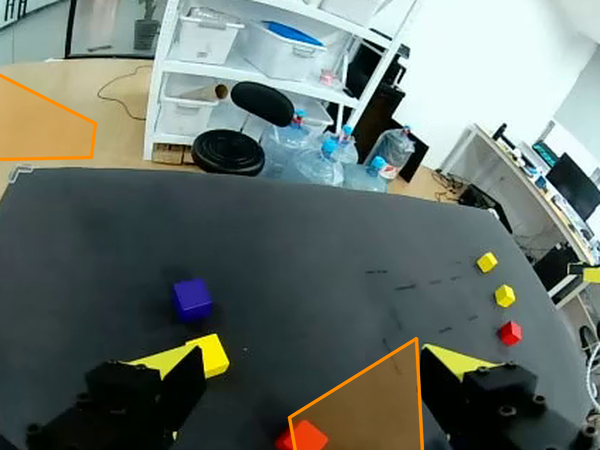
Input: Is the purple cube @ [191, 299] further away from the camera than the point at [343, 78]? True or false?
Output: False
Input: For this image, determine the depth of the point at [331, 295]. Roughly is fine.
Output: 360 mm
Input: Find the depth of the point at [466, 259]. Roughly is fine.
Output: 547 mm
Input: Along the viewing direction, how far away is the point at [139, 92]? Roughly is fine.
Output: 1917 mm
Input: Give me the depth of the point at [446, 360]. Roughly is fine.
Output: 85 mm
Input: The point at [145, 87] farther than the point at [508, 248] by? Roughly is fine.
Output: 1318 mm
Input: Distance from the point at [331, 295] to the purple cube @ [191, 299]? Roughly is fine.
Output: 175 mm
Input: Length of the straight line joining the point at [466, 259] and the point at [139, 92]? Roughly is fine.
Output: 2382 mm
